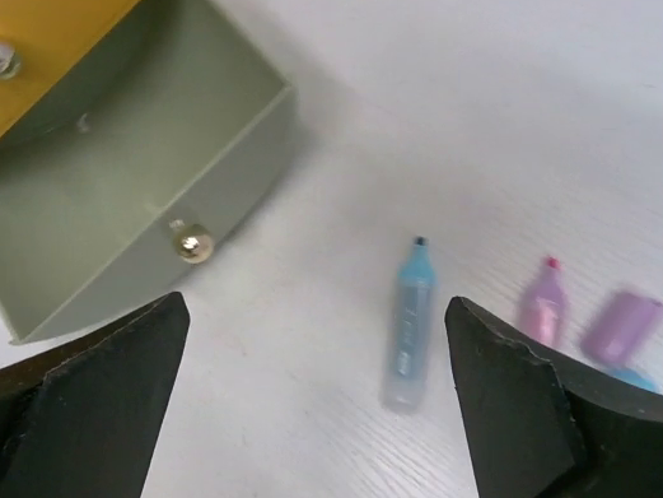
Q1. Work out how far point (176, 480) is from the camera's viewpoint. Roughly is fine. Don't use digits.
A1. Three hundred thirty-six millimetres

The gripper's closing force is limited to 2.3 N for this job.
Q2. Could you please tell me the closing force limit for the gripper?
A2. 2.3 N

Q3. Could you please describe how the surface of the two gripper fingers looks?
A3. The gripper fingers look black and slightly shiny, with a wrinkled edge.

Q4. Find the distance between the brass knob seen at (192, 245) and the camera. Roughly is fine. Don't use digits.
A4. Two hundred ninety-five millimetres

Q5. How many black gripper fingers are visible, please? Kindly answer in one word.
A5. Two

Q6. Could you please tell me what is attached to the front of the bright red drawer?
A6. The drawer is grey-green, not red; a shiny round knob is attached.

Q7. Let me know the depth of the blue pen seen at (409, 322). Roughly is fine. Don't use digits.
A7. Two hundred ninety-six millimetres

Q8. Which is at a greater distance from the camera, point (41, 445) or the pink pen seen at (542, 301)?
A8. The pink pen seen at (542, 301)

